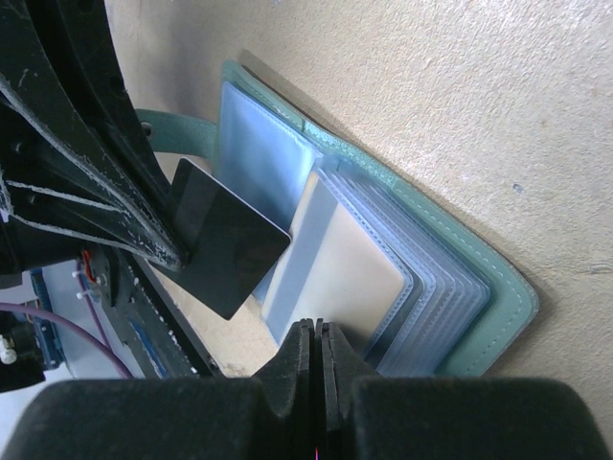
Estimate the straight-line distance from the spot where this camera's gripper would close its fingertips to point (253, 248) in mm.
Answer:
51

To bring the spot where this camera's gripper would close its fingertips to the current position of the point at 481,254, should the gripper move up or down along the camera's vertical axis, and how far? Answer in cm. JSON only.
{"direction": "up", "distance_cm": 3.1}

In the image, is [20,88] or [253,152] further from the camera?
[253,152]

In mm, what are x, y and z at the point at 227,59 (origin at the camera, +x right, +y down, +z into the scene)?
(-35, -75, 185)

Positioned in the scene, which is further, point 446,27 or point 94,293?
point 94,293

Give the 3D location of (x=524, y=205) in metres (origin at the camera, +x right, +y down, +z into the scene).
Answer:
(0.059, -0.007, 0.109)

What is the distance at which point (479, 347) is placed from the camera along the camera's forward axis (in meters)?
0.12

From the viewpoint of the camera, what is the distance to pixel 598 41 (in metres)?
0.09

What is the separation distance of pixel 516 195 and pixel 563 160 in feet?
0.05

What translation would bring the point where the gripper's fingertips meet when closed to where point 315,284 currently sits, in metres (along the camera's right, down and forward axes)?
(0.000, -0.017, 0.010)

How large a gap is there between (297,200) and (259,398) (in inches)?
5.23

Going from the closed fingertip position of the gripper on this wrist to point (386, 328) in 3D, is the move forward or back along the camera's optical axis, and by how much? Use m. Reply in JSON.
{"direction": "back", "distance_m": 0.020}

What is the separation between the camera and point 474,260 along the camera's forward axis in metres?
0.12

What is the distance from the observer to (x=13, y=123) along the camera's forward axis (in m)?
0.17

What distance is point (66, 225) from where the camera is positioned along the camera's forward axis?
0.20 m

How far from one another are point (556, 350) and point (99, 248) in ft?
1.40

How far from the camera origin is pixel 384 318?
0.412 feet

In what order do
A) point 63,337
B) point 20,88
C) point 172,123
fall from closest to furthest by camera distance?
point 20,88, point 172,123, point 63,337

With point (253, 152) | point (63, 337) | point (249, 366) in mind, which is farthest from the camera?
point (63, 337)

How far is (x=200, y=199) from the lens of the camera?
0.18m

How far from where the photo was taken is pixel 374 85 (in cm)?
13.8

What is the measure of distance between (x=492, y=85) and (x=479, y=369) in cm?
8.1

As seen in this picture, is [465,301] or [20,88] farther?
[20,88]

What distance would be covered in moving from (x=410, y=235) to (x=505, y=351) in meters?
0.05

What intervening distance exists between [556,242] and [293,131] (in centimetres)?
9.7

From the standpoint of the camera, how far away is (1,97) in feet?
0.52

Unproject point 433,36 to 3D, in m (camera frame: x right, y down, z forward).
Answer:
(0.036, -0.055, 0.118)
